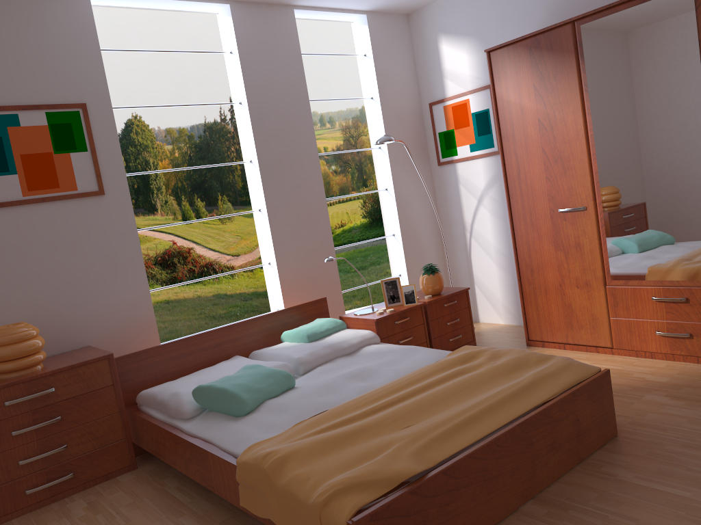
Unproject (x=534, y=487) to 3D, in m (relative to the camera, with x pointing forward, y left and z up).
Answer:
(2.24, -0.68, -0.83)

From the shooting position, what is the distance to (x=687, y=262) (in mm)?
3225

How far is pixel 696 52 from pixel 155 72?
15.0 feet

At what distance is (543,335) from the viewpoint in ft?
13.2

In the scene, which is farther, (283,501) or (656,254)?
(656,254)

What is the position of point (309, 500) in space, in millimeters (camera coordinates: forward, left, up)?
(1896, 129, -745)

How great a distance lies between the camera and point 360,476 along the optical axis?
1891 millimetres

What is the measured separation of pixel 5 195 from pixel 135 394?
1.24m

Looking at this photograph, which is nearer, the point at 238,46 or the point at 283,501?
the point at 283,501

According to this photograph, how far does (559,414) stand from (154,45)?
5083 mm

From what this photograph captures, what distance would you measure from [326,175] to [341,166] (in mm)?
200

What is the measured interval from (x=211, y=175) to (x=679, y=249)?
430cm

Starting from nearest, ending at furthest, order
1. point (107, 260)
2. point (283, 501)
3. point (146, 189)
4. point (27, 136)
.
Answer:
point (283, 501) → point (27, 136) → point (107, 260) → point (146, 189)

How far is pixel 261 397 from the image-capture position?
280cm

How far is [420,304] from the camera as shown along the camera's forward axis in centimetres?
401

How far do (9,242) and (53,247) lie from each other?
211mm

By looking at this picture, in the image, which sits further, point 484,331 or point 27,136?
point 484,331

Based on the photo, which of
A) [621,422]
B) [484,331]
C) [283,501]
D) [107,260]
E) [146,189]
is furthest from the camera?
[146,189]

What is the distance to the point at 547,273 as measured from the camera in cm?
391

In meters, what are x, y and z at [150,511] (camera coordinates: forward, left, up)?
(2.63, 0.87, -1.08)

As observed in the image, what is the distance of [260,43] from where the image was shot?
4111 mm

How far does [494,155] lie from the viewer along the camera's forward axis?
460 centimetres

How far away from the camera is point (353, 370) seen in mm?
3097
